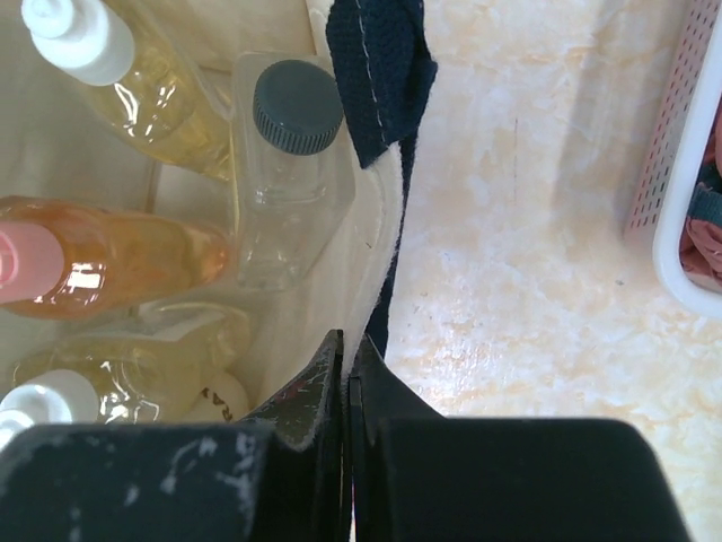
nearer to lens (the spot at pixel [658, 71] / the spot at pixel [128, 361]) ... spot at pixel [128, 361]
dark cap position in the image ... [297, 103]
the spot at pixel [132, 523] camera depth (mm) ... 29
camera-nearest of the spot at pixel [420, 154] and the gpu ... Gpu not found
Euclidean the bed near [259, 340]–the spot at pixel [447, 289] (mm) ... Not visible
